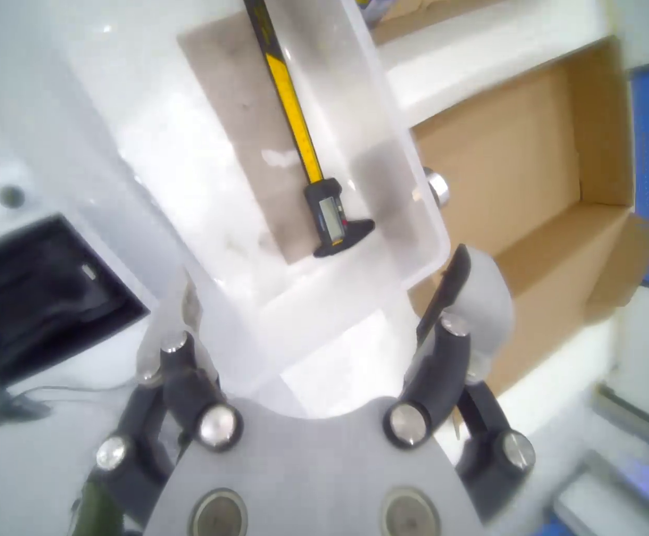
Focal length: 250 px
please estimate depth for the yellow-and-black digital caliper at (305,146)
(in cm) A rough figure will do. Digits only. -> 22
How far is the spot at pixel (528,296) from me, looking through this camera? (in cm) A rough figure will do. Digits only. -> 28
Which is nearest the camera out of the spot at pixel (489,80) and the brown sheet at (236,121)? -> brown sheet at (236,121)
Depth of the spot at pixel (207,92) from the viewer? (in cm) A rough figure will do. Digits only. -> 20
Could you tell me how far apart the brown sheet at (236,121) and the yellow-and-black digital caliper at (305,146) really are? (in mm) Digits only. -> 63
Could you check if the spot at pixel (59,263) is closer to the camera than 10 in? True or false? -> False.
